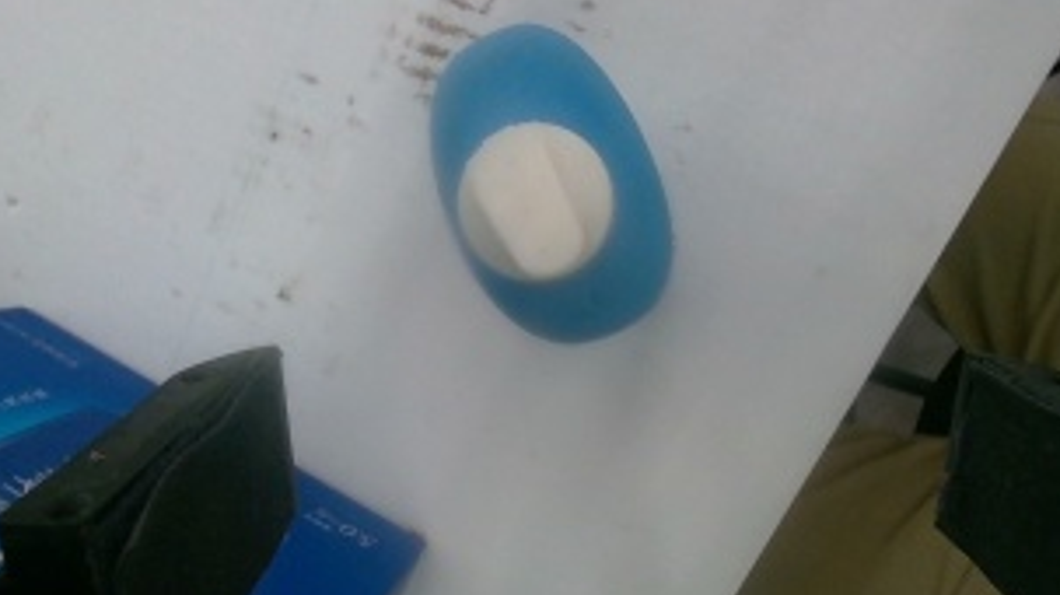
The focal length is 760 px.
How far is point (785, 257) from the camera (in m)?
0.33
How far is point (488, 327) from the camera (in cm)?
35.7
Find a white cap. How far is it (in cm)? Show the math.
Location: (536, 201)
Edges: (536, 124), (536, 278)
Span in the image = 278 − 124 = 154 px
True span ≈ 3.2 cm
Distance = focal length × true span ÷ span in the image = 760 × 3.2 ÷ 154 = 15.8 cm
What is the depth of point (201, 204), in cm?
37.2
